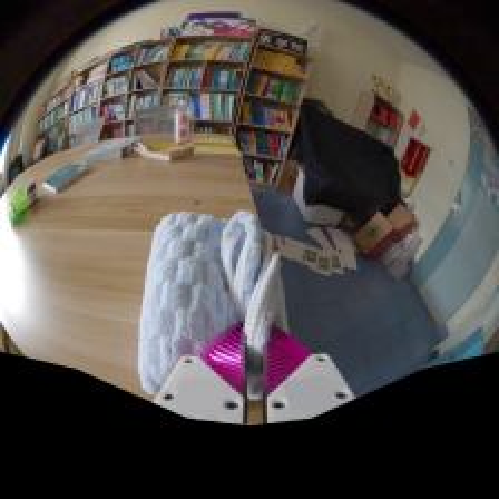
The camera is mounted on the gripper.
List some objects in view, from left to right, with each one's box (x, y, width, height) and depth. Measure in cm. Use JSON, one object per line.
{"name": "open yellow book", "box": [134, 143, 60, 17], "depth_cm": 58.2}
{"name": "white bottle", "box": [174, 96, 18, 49], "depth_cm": 59.1}
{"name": "black cloth cover", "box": [290, 98, 111, 123], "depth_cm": 159.2}
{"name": "white box", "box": [292, 169, 53, 58], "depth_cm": 179.1}
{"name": "wooden bookshelf", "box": [352, 91, 51, 56], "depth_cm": 162.7}
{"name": "brown cardboard box", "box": [354, 212, 40, 46], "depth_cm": 147.7}
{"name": "white plastic bag", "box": [381, 232, 40, 49], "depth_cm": 139.7}
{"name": "brown cardboard box", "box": [388, 205, 29, 38], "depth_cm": 140.2}

